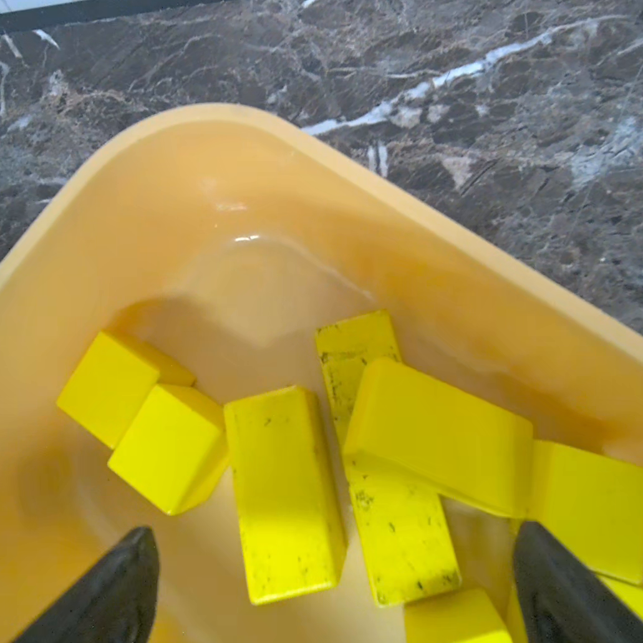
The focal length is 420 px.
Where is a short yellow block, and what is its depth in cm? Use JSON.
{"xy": [426, 431], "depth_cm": 13.5}
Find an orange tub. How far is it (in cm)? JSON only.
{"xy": [218, 237], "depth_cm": 17.5}
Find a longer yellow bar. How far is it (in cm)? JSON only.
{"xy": [409, 556], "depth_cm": 13.9}
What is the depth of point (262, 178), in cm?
14.9
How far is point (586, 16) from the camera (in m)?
0.198
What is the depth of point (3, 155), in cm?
22.0
